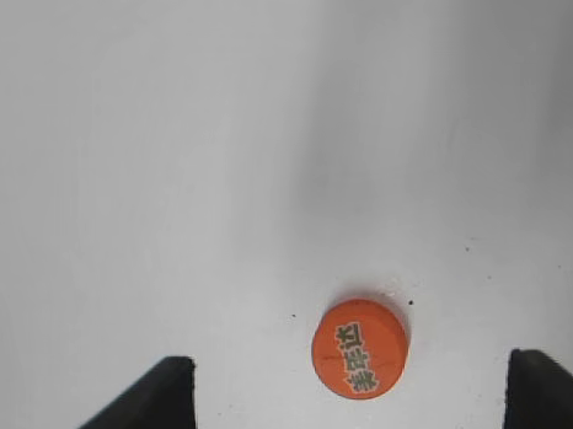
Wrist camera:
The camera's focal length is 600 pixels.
Tell me the width of the small round orange cap in the real world. Reply in plain English.
1.1 in
Report the depth value at the small round orange cap. Reply in plain English.
The small round orange cap sits about 7.0 in away.
